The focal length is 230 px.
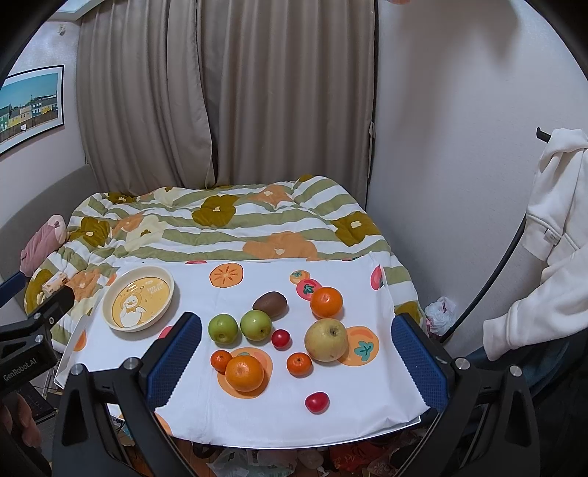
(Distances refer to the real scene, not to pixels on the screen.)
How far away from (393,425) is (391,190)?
1.209m

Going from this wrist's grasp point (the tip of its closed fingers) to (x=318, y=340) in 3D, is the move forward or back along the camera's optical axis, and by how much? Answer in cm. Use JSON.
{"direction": "forward", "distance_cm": 19.3}

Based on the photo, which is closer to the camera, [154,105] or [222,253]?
[222,253]

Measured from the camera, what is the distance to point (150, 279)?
475 mm

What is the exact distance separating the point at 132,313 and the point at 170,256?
0.513 m

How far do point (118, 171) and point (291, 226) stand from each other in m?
1.441

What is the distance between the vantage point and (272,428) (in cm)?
24.7

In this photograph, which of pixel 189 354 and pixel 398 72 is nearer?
pixel 189 354

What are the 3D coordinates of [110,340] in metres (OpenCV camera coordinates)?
(-0.387, 0.190, 0.328)

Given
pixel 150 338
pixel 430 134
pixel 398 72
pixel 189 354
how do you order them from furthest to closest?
1. pixel 398 72
2. pixel 430 134
3. pixel 150 338
4. pixel 189 354

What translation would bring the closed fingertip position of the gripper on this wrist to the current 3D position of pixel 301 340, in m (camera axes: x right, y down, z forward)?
(0.012, 0.123, 0.249)

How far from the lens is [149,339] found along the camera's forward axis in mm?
351

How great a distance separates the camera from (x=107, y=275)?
757mm

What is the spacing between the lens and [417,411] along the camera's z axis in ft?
0.734

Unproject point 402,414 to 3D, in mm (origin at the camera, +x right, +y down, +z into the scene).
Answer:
(158, 238, 234)

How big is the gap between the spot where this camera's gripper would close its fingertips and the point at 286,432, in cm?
24.6

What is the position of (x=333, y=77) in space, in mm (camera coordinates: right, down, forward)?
(246, -1087, 1089)

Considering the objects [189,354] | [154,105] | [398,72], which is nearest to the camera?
[189,354]

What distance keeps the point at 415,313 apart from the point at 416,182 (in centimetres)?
64.2

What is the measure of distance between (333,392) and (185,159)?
4.686ft

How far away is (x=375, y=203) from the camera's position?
1.423 metres

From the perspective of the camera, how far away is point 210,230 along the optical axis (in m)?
1.001

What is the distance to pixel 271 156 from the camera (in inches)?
54.57

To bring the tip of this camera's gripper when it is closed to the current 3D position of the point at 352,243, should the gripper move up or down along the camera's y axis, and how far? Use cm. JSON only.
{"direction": "up", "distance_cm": 6.6}

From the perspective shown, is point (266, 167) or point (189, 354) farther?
point (266, 167)

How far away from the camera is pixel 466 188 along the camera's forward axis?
0.609 meters

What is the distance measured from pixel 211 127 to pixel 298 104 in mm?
557
